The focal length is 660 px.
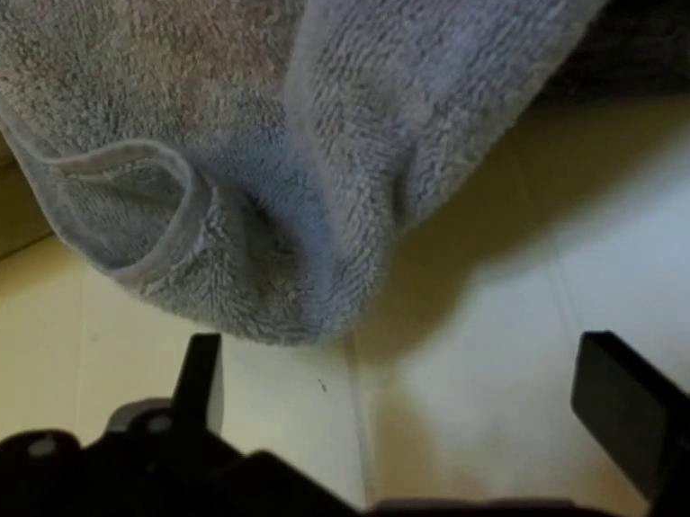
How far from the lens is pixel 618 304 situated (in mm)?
232

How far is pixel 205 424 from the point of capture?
121 mm

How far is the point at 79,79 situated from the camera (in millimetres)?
212

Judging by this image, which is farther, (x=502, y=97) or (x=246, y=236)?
(x=246, y=236)

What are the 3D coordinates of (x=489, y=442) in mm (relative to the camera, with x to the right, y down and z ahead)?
(50, 64, 233)

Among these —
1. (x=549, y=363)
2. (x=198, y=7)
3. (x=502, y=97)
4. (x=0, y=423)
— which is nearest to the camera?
(x=502, y=97)

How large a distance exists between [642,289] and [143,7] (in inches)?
7.29

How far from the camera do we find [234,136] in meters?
0.221

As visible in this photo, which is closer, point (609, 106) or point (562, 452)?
point (562, 452)

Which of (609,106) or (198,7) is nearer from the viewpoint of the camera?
(198,7)

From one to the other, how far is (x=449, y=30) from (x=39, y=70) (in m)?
0.135

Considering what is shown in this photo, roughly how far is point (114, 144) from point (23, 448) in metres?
0.126

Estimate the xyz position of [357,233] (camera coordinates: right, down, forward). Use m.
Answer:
(0.003, -0.007, 0.191)

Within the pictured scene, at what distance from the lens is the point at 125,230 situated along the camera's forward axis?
0.741 feet

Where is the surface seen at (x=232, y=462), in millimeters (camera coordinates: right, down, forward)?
(-17, 30, 96)

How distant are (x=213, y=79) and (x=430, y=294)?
0.385 ft

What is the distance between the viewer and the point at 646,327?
0.226m

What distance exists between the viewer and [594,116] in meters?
0.263

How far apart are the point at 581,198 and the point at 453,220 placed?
1.87 inches

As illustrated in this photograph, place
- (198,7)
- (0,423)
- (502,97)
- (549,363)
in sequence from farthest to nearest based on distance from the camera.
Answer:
(0,423)
(549,363)
(198,7)
(502,97)

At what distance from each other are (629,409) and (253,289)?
105 mm

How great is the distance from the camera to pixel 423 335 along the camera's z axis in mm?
259

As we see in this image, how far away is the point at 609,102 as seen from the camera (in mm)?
257
